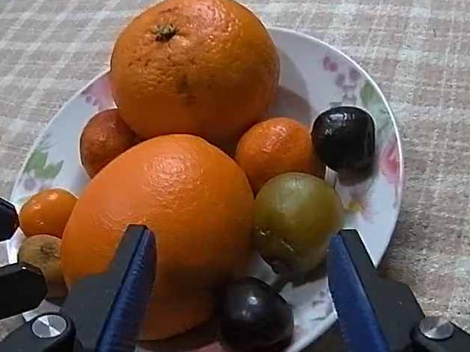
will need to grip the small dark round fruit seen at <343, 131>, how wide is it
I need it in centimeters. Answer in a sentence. In reality, the small dark round fruit seen at <343, 131> is 2.3 cm wide.
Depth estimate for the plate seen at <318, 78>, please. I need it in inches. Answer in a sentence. From where the picture was taken, the plate seen at <318, 78> is about 8.2 in away.
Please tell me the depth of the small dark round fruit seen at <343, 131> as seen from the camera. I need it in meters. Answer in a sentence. The camera sees the small dark round fruit seen at <343, 131> at a depth of 0.164 m.
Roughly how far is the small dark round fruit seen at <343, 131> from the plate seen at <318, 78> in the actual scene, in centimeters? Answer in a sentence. The distance separating the small dark round fruit seen at <343, 131> and the plate seen at <318, 78> is roughly 5.0 cm.
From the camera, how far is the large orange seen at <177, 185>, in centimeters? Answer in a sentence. Along the camera's viewing axis, the large orange seen at <177, 185> is 14.3 cm out.
